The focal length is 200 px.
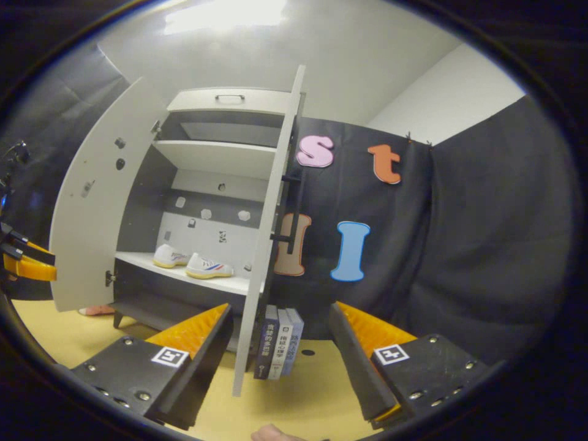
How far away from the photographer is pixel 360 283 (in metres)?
0.856

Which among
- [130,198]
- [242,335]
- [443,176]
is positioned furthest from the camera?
[443,176]

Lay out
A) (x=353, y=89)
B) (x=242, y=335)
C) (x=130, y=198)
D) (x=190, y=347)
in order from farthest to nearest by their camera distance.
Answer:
1. (x=353, y=89)
2. (x=130, y=198)
3. (x=242, y=335)
4. (x=190, y=347)

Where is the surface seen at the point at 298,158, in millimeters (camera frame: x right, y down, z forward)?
(28, -365, 977)

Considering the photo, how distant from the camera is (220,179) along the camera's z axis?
0.795 metres

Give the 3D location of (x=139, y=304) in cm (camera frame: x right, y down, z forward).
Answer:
(-54.4, 33.6, 46.8)

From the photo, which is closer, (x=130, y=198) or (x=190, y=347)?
(x=190, y=347)

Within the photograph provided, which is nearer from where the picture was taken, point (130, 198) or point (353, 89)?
point (130, 198)

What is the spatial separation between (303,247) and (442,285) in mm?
716

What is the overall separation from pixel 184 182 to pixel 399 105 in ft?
6.536

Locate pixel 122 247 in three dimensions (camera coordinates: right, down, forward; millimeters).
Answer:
(-577, 101, 462)

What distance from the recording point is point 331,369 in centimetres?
51.6

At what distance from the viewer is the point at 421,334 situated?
2.121ft

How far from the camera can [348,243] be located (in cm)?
88.8

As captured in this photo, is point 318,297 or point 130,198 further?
point 318,297

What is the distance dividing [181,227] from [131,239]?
0.245 m

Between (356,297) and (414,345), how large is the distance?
89.3cm

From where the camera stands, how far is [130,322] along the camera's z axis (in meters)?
0.422

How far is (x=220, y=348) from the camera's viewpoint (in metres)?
0.094

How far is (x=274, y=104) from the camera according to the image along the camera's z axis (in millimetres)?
573

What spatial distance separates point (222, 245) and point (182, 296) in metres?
0.310

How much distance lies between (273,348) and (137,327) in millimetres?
503

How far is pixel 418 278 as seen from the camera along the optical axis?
0.835 m
